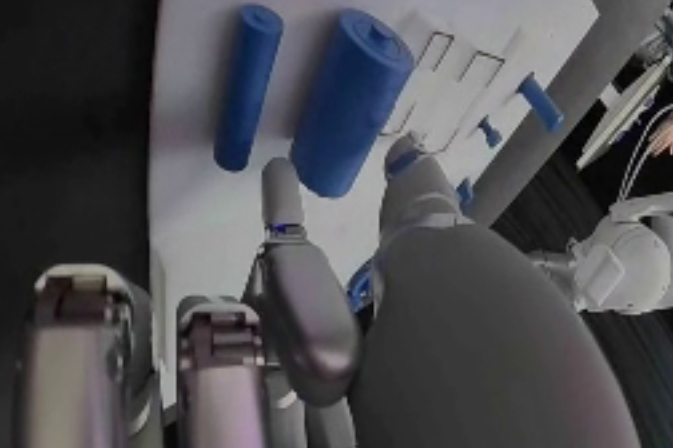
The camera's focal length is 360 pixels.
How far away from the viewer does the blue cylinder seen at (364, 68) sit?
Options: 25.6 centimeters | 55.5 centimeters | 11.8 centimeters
11.8 centimeters
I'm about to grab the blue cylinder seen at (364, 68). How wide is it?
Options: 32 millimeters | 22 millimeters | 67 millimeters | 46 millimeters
32 millimeters
